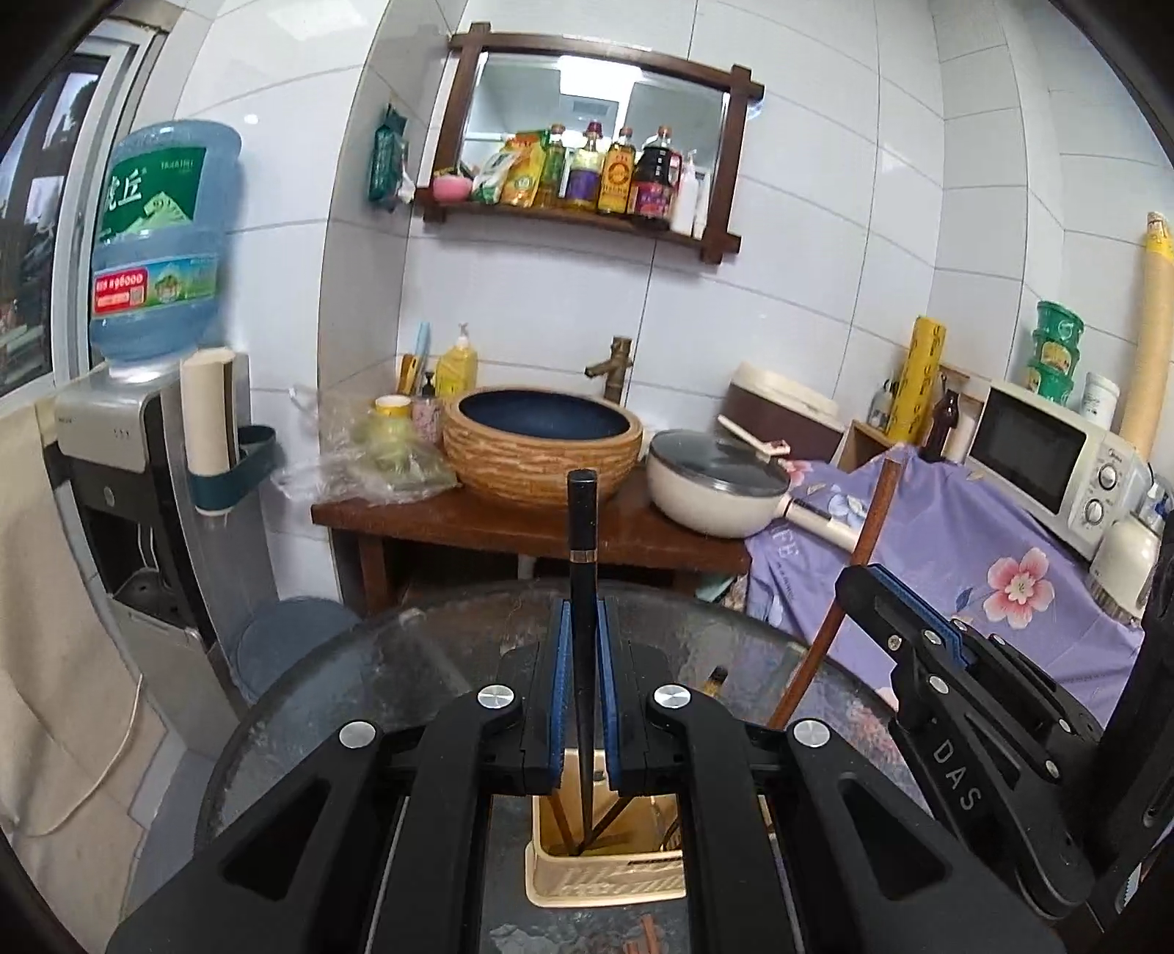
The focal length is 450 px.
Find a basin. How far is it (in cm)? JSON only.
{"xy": [541, 448], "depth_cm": 70.2}
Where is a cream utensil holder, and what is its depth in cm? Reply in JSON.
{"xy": [608, 877], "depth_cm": 18.9}
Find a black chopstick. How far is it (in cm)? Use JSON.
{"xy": [582, 529], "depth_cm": 10.4}
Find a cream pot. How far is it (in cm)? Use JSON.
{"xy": [715, 483], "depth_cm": 73.4}
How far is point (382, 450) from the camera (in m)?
0.737
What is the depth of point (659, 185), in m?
0.783
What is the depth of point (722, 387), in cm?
111.5
